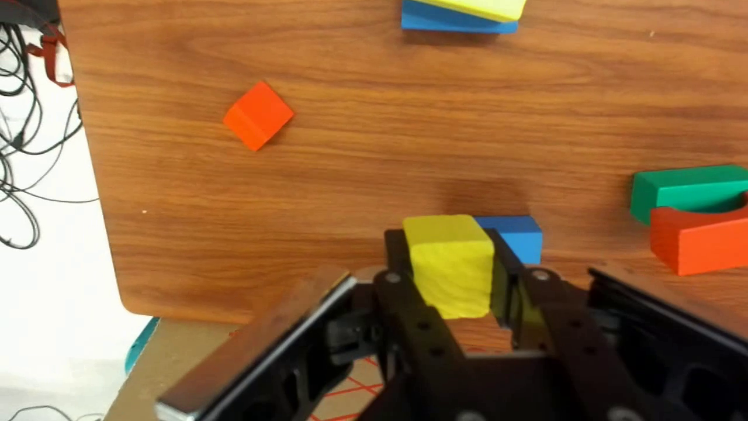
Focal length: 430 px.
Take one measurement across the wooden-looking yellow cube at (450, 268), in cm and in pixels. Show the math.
True size ≈ 4.1 cm
Edge pixels: (447, 215), (453, 319)
Size in the image = √((453 − 447)² + (319 − 215)²) = 104 px
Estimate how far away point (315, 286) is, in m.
0.119
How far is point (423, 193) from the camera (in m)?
0.308
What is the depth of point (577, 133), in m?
0.283
